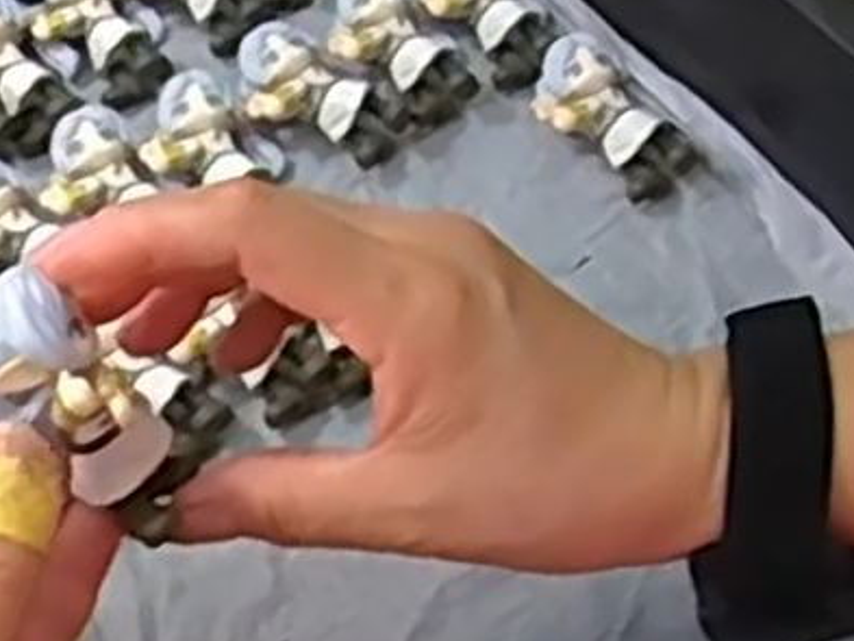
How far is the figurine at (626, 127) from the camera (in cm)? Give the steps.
Edges: (543, 55), (678, 186)
Physical size ≈ 6.3 cm
Apparent size = √((678 − 543)² + (186 − 55)²) = 188 px
Focal length ≈ 1560 px
Depth = focal length × physical size ÷ apparent size = 1560 × 6.3 ÷ 188 = 52.3 cm
